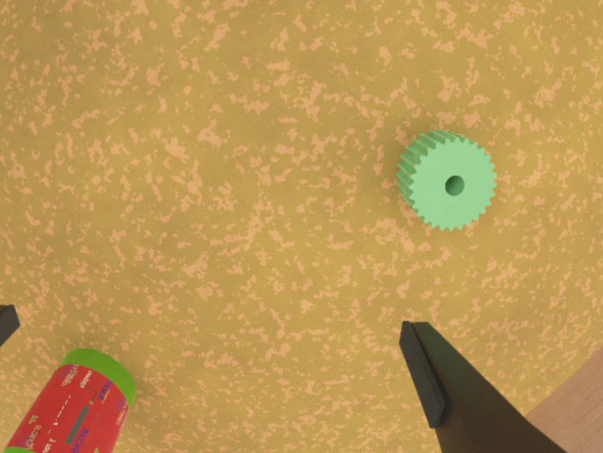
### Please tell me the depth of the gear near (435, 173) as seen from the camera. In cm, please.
14.7 centimetres

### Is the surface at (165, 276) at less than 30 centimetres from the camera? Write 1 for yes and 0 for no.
1

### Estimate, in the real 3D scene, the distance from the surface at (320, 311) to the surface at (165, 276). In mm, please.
77 millimetres

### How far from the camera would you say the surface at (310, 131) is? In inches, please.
6.3 inches

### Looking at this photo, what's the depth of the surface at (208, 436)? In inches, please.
9.0 inches

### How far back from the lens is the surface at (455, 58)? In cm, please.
15.0 centimetres

